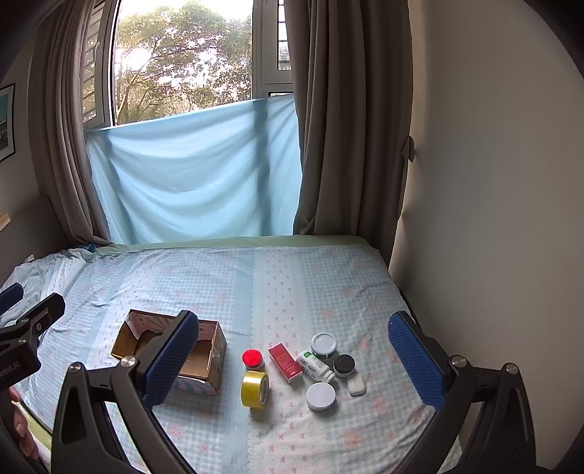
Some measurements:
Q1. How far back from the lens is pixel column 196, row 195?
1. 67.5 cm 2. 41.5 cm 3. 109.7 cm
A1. 3.

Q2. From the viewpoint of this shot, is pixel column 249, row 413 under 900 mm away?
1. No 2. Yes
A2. 2.

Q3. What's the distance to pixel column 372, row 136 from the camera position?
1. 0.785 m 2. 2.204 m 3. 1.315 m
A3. 1.

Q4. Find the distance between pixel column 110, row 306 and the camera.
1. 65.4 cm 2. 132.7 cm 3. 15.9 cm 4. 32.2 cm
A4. 1.

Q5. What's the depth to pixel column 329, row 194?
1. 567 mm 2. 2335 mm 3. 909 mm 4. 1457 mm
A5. 3.

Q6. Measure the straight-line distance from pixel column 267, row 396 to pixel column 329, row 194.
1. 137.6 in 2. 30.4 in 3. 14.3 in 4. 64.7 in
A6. 2.

